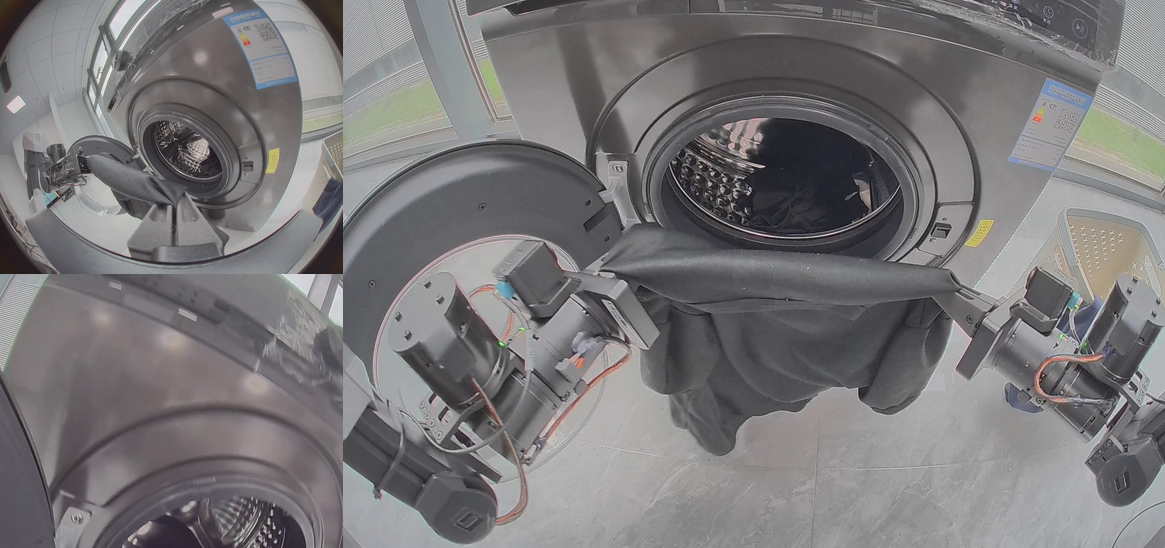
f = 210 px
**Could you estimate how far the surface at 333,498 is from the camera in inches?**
Relative to the camera, the surface at 333,498 sits at a depth of 8.3 inches.

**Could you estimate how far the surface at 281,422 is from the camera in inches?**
Relative to the camera, the surface at 281,422 sits at a depth of 7.7 inches.

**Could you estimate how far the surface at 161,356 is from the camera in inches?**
Relative to the camera, the surface at 161,356 sits at a depth of 7.1 inches.

